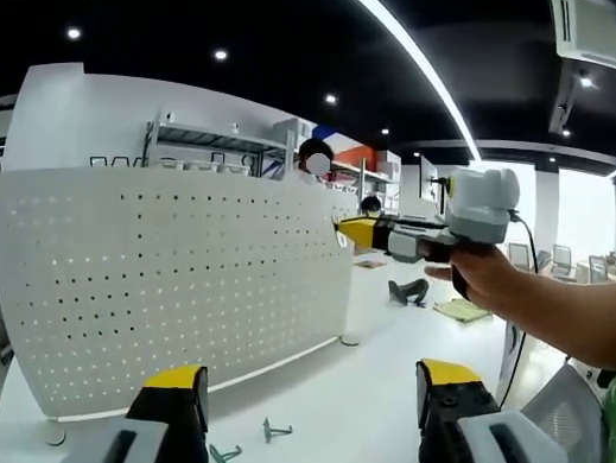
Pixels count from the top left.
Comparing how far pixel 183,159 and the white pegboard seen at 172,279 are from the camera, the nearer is the white pegboard seen at 172,279.
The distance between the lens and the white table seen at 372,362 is 49.6cm.
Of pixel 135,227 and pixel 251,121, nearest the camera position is pixel 135,227.
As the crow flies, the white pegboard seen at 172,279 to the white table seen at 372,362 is 44.5cm.
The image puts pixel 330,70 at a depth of 267.0cm.
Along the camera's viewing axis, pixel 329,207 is 53.6cm out.
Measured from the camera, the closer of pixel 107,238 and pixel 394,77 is pixel 107,238.
